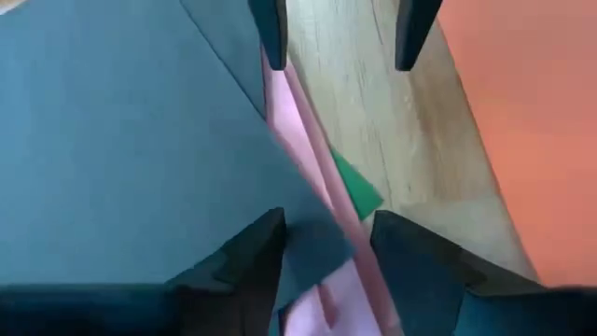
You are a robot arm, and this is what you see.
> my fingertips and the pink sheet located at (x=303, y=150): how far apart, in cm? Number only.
2.9
